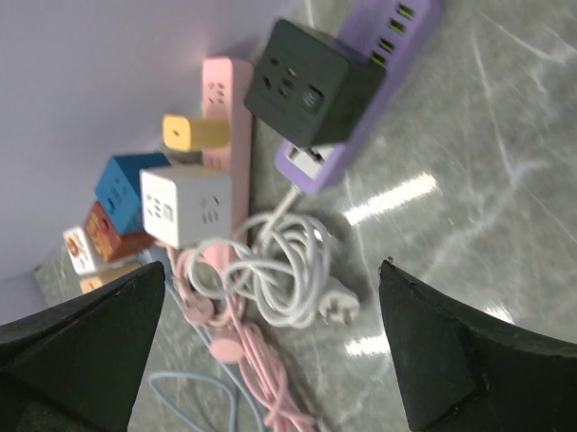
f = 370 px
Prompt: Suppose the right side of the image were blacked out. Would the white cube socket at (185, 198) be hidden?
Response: no

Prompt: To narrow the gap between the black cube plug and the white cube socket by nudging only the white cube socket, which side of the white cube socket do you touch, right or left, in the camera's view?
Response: left

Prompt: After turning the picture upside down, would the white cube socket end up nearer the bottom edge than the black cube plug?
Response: no

